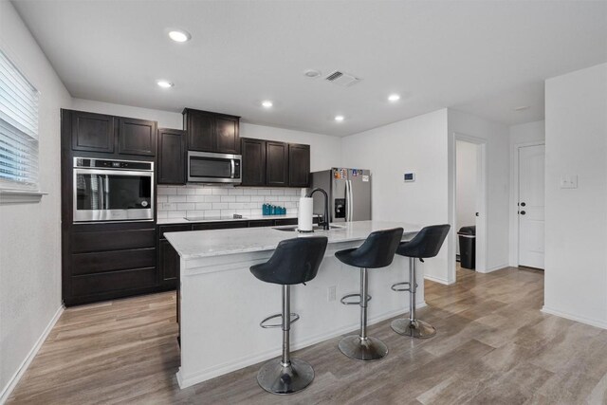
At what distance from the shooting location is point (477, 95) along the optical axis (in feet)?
11.3

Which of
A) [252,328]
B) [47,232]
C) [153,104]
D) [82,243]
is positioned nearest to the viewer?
[252,328]

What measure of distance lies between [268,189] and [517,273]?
4.18 metres

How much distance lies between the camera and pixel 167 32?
7.09ft

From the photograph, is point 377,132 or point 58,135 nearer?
point 58,135

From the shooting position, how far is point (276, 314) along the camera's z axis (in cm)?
220

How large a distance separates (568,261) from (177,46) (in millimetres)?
4148

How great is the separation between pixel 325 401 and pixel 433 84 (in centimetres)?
311

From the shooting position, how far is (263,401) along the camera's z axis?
1730 millimetres

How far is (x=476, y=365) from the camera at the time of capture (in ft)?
6.86

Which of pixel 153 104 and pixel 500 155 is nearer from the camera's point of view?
pixel 153 104

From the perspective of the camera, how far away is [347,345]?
7.67 feet

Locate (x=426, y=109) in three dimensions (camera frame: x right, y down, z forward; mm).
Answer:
(1691, -1280, 4000)

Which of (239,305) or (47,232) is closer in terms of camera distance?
(239,305)

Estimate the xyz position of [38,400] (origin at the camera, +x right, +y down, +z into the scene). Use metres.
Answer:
(-1.58, 1.18, 1.73)

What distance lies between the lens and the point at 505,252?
16.1ft

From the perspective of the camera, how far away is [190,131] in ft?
12.9

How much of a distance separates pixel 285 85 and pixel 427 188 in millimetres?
2457

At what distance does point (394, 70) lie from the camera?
9.20 ft

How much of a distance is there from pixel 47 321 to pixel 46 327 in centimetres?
6

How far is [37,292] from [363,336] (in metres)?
2.67

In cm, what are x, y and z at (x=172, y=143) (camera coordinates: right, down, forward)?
(-174, -78, 385)

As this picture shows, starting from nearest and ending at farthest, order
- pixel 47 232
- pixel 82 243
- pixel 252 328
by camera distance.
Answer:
pixel 252 328 → pixel 47 232 → pixel 82 243
